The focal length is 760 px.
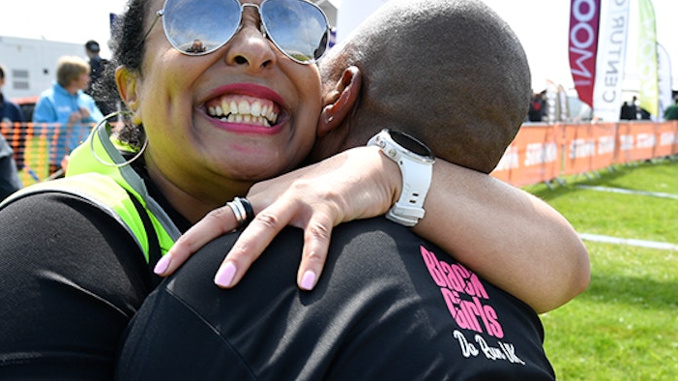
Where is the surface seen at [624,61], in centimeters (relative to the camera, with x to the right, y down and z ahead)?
(633, -287, 1628)

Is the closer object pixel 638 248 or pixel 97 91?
pixel 97 91

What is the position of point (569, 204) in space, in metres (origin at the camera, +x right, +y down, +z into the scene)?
(4.12, 0.25, 13.13)

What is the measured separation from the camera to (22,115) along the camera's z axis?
35.2ft

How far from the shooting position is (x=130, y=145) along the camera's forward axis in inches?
67.6

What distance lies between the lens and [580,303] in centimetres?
706

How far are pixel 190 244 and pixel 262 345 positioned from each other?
0.64 feet

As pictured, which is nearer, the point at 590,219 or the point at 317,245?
the point at 317,245

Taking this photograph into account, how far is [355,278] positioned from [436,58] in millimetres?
468

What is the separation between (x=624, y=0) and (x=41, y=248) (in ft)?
56.8

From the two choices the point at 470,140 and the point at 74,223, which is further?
the point at 470,140

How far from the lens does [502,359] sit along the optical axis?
3.68ft

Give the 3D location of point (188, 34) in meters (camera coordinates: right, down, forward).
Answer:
(-0.26, -0.28, 1.42)

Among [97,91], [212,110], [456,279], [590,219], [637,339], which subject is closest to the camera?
[456,279]

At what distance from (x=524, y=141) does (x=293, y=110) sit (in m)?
12.8

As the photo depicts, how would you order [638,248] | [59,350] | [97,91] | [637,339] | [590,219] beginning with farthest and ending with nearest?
[590,219], [638,248], [637,339], [97,91], [59,350]

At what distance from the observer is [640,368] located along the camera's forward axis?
541 centimetres

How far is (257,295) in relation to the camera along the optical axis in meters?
0.97

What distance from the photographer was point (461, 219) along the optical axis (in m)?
1.29

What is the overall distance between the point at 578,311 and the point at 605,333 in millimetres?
605

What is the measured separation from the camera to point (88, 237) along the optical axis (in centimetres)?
109

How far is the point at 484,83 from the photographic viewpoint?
133 cm

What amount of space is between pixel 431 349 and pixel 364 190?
0.29 meters
